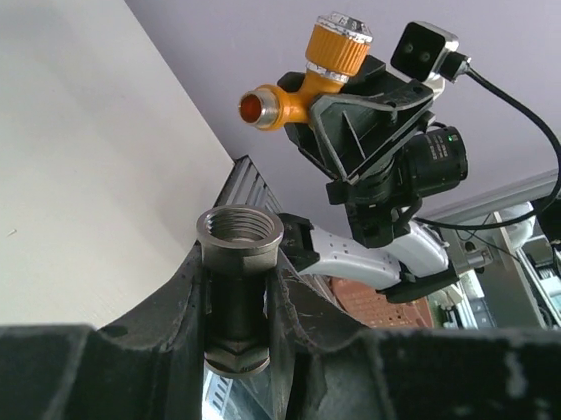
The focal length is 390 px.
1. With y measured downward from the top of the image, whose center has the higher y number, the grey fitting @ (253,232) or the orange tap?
The grey fitting
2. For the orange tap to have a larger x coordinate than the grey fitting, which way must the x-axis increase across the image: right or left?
Right
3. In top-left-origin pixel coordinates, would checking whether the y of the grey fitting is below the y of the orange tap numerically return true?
No
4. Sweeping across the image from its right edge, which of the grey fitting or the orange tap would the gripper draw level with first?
The orange tap
